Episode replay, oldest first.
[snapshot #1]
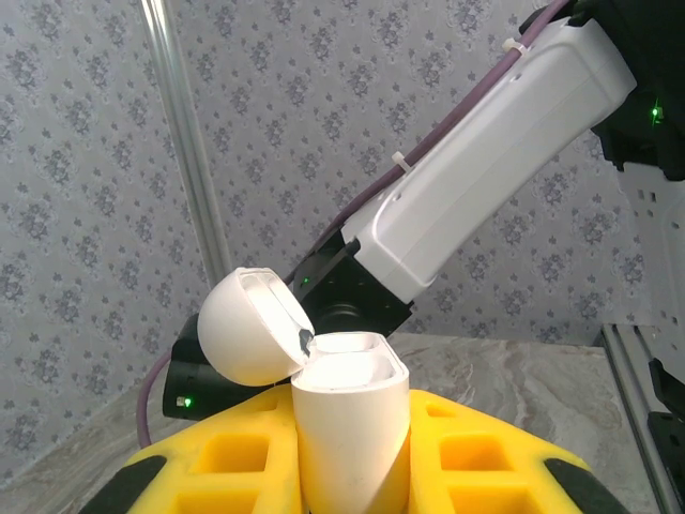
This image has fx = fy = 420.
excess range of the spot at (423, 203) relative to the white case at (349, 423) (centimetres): 17.0
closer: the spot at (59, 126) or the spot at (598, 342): spot at (59, 126)
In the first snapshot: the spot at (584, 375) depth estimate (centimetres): 57.4
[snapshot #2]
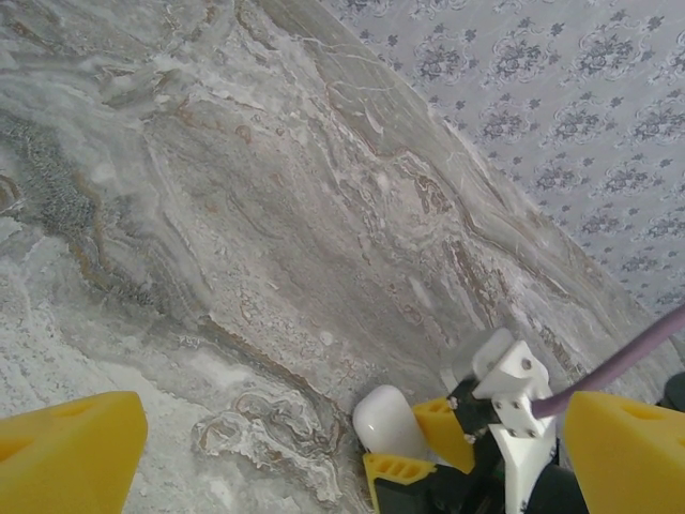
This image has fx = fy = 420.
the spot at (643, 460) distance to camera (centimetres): 6.8
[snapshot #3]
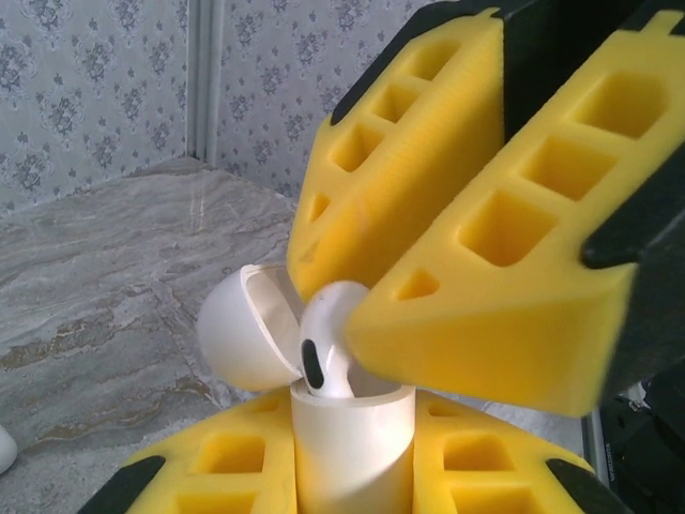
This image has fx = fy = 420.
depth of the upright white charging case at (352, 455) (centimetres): 6.0
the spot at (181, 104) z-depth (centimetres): 76.4
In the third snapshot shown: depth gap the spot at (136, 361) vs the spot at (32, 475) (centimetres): 9.7
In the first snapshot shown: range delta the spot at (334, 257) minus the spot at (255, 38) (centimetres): -49.1
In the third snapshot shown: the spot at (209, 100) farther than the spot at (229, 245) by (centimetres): 21.2
